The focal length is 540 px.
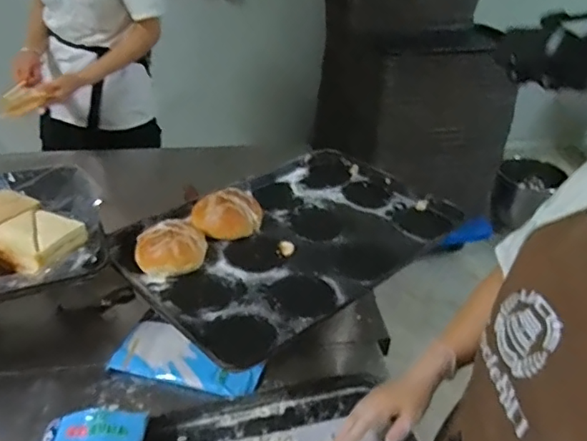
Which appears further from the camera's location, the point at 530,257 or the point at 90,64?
the point at 90,64

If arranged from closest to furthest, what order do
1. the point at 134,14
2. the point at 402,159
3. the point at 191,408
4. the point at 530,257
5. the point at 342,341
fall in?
the point at 530,257 → the point at 191,408 → the point at 342,341 → the point at 134,14 → the point at 402,159

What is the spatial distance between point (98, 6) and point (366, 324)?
1.07 metres

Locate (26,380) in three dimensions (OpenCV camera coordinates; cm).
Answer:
(-44.3, 26.5, 90.1)

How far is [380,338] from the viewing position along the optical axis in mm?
1035

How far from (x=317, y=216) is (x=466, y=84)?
1206mm

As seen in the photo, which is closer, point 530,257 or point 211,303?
point 530,257

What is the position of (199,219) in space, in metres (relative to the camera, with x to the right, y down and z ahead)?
(-0.175, -0.002, 1.007)

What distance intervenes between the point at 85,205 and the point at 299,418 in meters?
0.57

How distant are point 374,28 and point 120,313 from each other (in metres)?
1.74

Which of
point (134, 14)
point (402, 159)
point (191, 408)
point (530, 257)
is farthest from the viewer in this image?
point (402, 159)

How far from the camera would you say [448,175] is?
7.370ft

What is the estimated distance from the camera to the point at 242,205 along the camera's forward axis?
1.03 m

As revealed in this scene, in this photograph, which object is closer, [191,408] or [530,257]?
[530,257]

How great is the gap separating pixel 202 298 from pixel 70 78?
0.87 m

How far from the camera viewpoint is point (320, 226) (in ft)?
3.54

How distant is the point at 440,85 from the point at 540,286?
5.413ft

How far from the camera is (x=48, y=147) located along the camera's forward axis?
1676mm

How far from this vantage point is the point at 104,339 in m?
1.05

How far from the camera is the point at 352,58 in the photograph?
245.4cm

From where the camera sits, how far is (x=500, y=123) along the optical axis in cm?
217.1

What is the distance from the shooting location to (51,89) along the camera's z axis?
1388 millimetres

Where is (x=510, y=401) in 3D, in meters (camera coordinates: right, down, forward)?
(0.229, 0.191, 0.572)
